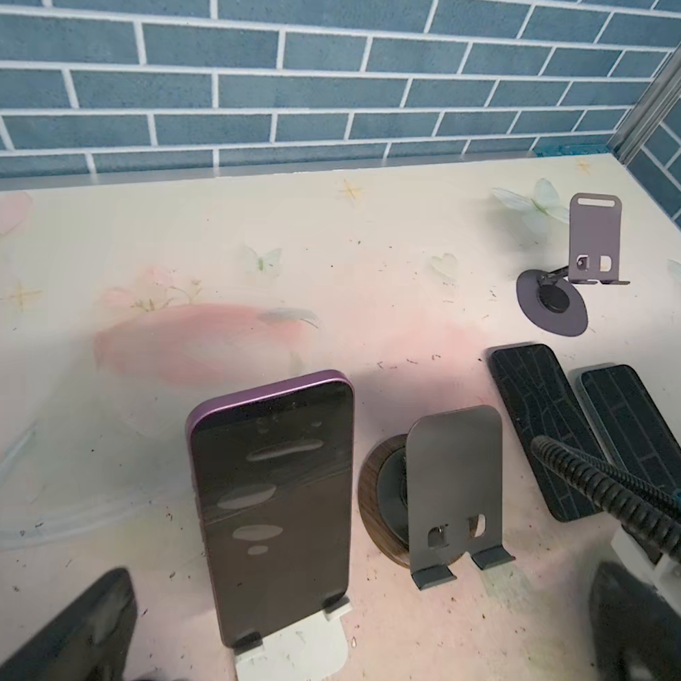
To reach the white phone stand near x=295, y=652, how far do I go left or right, up or down, forward or back (m)?
left 0.040, down 0.210 and forward 0.099
please estimate depth for the wooden disc near x=375, y=511
(in m) Digits only.
0.330
How distant is the purple-edged phone near x=275, y=494 from the gripper fingertips (m)? Digits only.
0.119
How far do I need to slide sideways to line up with the wooden disc near x=375, y=511 (m)?
right 0.009
how far ahead along the gripper direction is the purple-grey stand near x=595, y=240
(in m) Digits only.
0.357
Give the lateral move that would center the gripper on the purple-grey stand near x=595, y=240. (in m)
right 0.223
